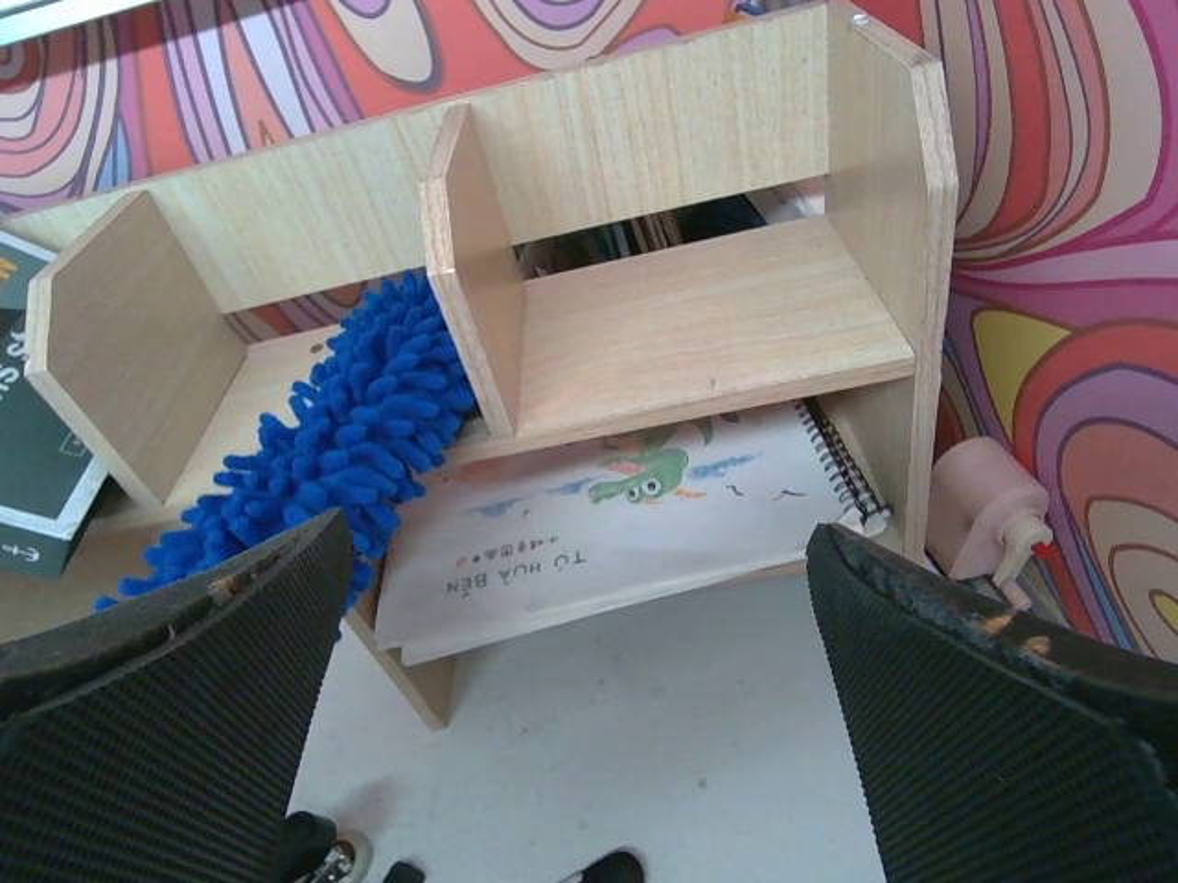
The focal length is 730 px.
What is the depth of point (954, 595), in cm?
10.3
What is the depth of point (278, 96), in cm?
63.1
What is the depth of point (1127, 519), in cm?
41.8
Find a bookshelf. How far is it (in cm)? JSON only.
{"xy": [823, 304], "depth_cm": 35.7}
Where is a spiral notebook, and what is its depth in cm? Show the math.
Position in the image: (534, 541)
Opposite edges: (383, 579), (847, 453)
Size in pixels = √((847 - 383)² + (579 - 453)²) = 481 px
True size ≈ 28.9 cm
Depth = focal length · true size / size in pixels = 730 · 28.9 / 481 = 43.9 cm
